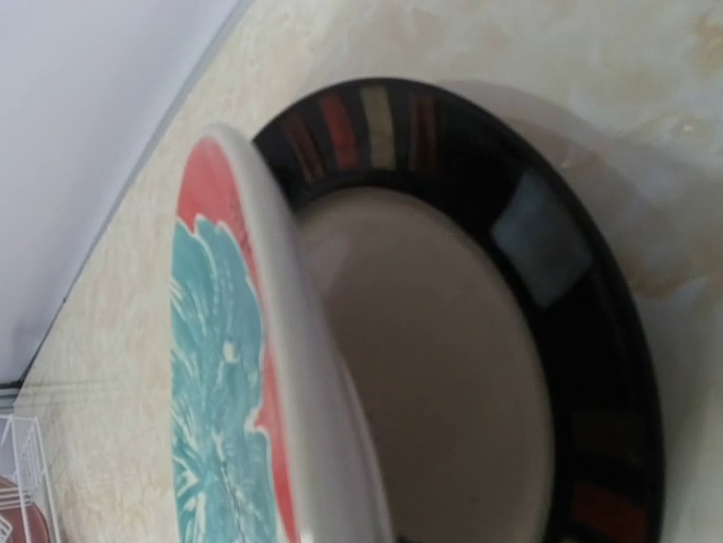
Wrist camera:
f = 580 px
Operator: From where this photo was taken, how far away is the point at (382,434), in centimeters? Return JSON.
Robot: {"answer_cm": 18.7}
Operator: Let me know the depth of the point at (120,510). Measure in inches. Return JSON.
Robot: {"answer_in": 16.9}
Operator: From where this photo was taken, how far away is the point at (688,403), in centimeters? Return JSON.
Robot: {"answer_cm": 12.4}
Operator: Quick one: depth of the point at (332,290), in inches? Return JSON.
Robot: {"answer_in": 8.1}
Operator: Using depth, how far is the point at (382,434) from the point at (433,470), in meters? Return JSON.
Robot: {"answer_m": 0.023}
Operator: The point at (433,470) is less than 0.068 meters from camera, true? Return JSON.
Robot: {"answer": false}
